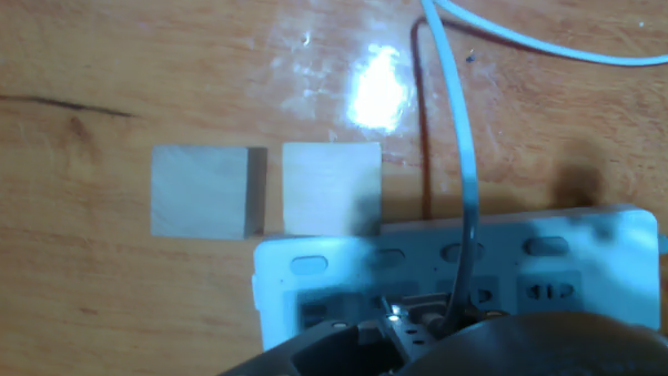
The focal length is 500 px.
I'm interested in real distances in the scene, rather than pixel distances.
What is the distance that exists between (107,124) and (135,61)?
0.139 feet

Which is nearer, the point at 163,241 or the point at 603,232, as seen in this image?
the point at 603,232

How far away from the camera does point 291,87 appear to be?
0.299 meters

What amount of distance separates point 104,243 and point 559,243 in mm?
265

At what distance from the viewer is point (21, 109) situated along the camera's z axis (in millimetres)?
313

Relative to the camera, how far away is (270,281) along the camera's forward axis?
275 millimetres

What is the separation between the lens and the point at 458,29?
0.950ft

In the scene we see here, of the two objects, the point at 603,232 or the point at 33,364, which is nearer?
the point at 603,232

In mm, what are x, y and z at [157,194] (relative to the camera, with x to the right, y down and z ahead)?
(-89, 3, 255)

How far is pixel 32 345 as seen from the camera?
0.323 metres

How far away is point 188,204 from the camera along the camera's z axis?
0.835 feet

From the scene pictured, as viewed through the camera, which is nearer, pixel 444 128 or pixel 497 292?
pixel 497 292

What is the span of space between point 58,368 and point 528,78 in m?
0.341

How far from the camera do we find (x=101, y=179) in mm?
312

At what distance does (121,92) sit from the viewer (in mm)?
308

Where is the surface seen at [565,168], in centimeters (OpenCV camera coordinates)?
(13.4, -1.2, 28.9)

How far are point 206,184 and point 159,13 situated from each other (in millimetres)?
121
